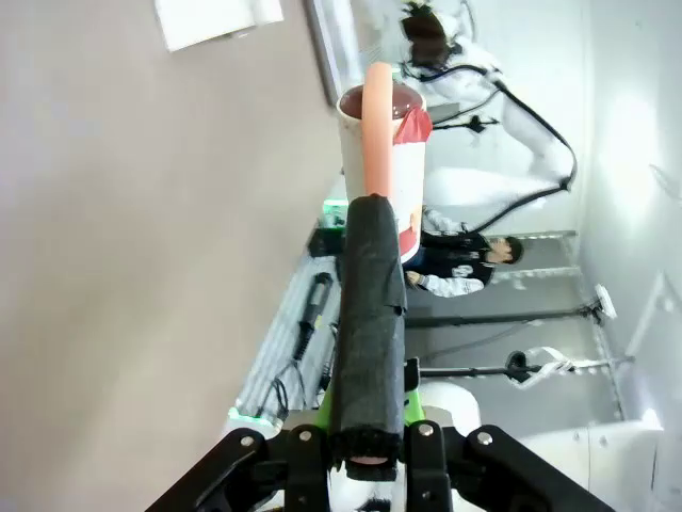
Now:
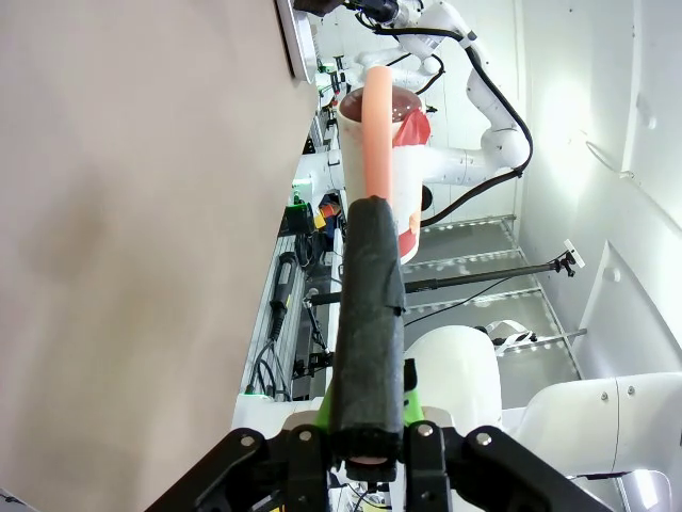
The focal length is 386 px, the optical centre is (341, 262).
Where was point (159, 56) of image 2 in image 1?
[145, 142]
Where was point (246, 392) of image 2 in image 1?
[257, 413]
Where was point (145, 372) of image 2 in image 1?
[125, 426]
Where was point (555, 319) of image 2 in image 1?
[603, 343]
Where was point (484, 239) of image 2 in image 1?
[543, 254]
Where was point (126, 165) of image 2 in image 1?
[109, 261]
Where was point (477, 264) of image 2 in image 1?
[534, 279]
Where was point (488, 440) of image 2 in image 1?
on the gripper
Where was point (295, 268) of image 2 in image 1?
[329, 289]
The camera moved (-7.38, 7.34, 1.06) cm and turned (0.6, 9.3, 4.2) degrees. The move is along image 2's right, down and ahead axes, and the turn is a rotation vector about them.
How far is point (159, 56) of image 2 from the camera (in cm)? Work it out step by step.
Match in image 1: (145, 142)
Lens distortion: too large to triangulate
Depth ≈ 24.0 cm
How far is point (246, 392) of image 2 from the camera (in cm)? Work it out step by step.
Match in image 1: (257, 413)
Lens distortion: too large to triangulate
Depth ≈ 62.8 cm
